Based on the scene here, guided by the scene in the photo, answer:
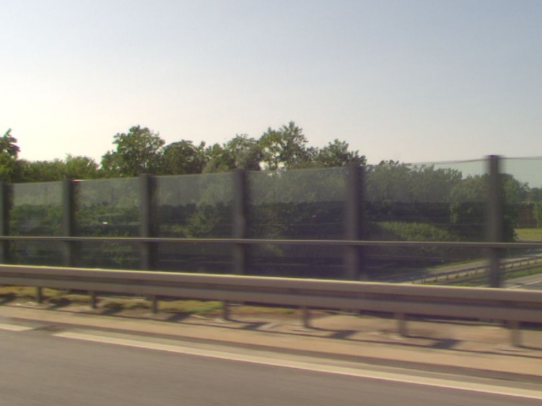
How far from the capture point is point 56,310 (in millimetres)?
11028

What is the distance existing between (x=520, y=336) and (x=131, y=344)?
4.59 meters

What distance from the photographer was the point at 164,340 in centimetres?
863

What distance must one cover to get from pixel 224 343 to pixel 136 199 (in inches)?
179

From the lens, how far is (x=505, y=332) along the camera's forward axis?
7700 mm

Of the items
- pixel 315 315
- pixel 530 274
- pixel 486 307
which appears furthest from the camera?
pixel 315 315

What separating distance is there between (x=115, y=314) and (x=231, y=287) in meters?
2.29

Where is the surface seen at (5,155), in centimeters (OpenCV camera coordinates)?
(-2695, -463, 7292)

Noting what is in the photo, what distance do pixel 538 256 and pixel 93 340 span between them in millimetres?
5631

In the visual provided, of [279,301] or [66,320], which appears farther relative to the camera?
[66,320]

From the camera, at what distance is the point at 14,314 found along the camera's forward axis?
10.8 meters

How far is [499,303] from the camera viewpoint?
22.1 feet

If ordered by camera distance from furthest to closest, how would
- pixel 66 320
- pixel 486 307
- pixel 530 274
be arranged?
pixel 66 320 → pixel 530 274 → pixel 486 307

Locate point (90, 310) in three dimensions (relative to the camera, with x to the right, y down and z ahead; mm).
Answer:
(-2757, 1594, 10794)

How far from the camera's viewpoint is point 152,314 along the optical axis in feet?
32.9

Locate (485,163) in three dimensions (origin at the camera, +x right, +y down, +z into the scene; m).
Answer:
(2.68, -0.48, 8.18)

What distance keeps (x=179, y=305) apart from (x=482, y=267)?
458 centimetres

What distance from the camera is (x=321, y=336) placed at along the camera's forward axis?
816 centimetres

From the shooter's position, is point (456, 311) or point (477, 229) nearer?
point (456, 311)

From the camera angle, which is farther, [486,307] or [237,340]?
[237,340]

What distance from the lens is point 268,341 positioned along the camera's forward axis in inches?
315

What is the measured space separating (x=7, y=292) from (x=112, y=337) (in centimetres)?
449

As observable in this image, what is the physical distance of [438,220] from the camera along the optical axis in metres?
8.63
